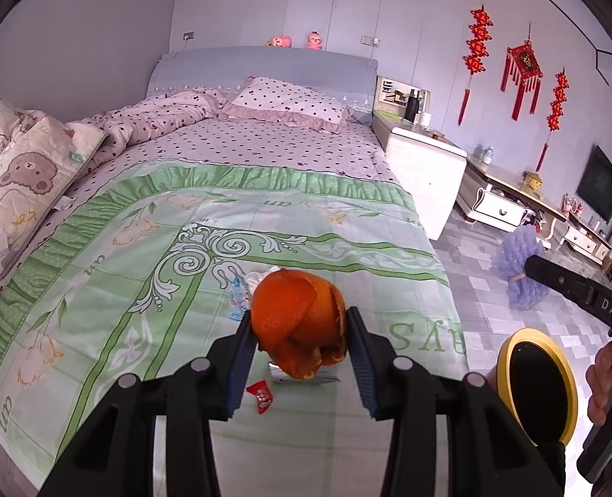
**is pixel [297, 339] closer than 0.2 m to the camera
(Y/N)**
Y.

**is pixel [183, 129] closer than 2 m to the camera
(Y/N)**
Y.

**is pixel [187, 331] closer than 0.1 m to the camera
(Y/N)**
N.

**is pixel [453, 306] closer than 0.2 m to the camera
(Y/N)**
N.

